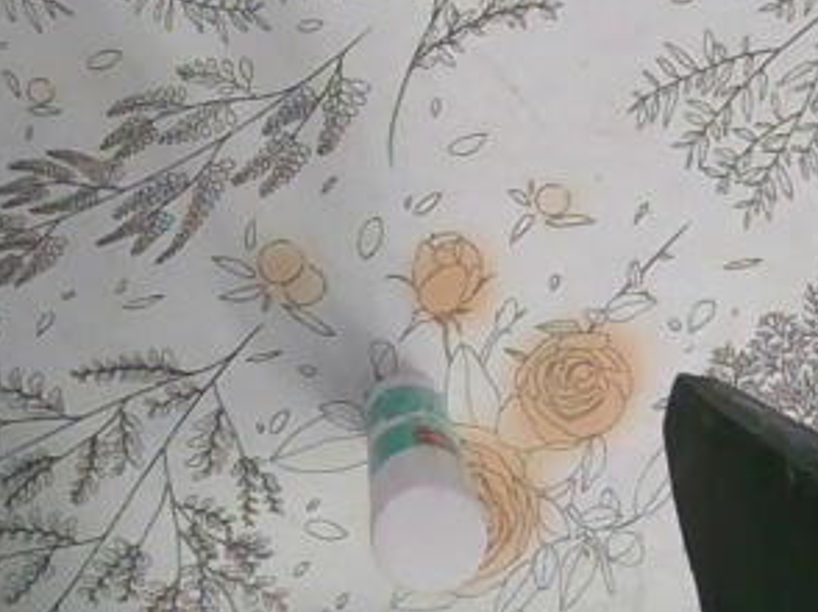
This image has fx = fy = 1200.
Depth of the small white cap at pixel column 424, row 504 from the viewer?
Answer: 20.2 centimetres
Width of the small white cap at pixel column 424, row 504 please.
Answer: 1.9 centimetres
